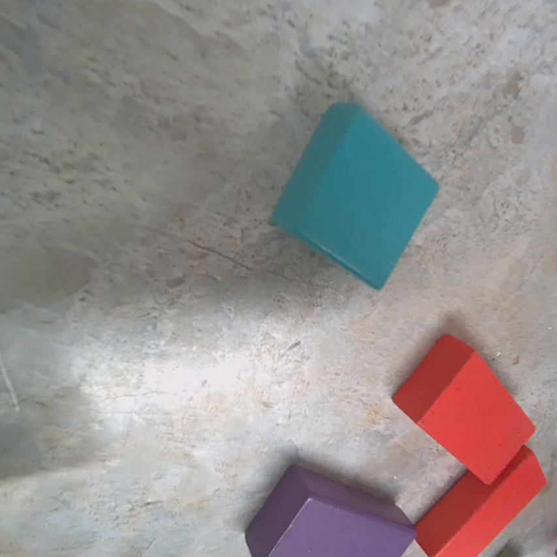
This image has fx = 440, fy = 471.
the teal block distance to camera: 9.9 centimetres
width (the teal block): 3.2 centimetres
